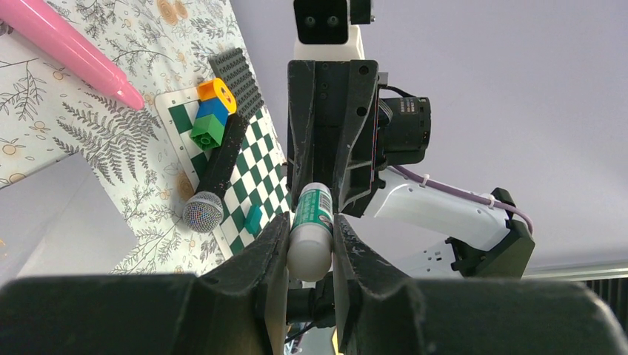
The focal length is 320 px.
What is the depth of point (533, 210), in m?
0.762
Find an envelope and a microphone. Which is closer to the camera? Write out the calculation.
Envelope: at (66, 233), depth ≈ 27.3 cm
Microphone: at (204, 216), depth ≈ 39.4 cm
Comparison: 27.3 < 39.4
Answer: envelope
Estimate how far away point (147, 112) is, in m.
0.393
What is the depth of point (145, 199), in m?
0.363
